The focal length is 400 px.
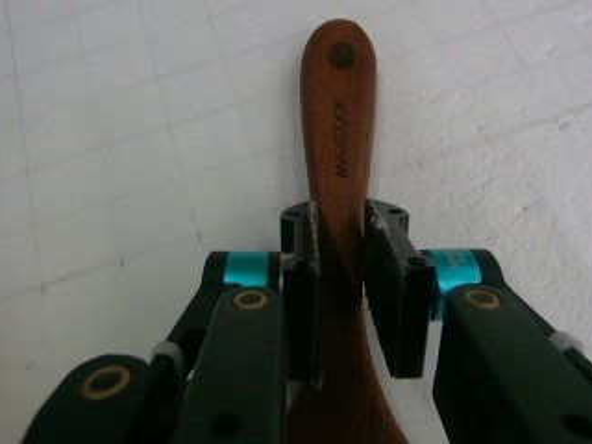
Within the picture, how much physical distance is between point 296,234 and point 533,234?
7.8 cm

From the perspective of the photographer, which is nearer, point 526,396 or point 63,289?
point 526,396

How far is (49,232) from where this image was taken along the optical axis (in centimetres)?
12.4

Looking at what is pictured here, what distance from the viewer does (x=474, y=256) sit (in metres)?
0.076

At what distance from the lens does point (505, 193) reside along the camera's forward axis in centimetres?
12.1

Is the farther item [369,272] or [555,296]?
[555,296]

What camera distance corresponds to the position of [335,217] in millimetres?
96

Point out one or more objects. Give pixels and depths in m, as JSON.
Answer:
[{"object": "handle", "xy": [337, 111], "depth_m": 0.103}]

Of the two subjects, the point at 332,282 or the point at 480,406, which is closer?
the point at 480,406

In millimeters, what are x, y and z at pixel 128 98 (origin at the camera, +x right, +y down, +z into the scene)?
(-57, -42, 137)

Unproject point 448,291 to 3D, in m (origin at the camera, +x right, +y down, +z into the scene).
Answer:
(0.026, 0.012, 0.068)

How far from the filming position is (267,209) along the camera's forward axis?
0.123 metres

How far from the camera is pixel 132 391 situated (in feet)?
0.170

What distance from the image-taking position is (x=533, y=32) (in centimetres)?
13.8

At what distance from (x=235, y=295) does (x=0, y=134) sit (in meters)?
0.120

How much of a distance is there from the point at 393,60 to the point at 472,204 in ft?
0.185

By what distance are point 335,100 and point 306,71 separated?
15 mm

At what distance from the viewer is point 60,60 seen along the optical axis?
14.4cm
